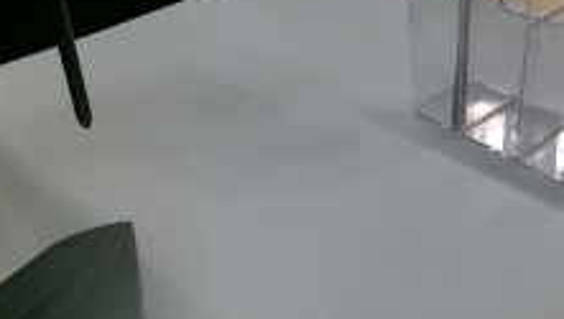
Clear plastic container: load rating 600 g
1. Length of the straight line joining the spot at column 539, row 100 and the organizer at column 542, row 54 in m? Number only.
0.024
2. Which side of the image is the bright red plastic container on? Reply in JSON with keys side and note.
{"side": "right", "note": "the container is clear, not bright red"}
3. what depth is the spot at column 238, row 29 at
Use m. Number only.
0.523
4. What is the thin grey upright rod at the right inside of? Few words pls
a clear plastic container
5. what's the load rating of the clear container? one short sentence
The clear container is rated for 600 g.
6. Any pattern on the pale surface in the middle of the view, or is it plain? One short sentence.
It's plain, with only soft shadows on it.
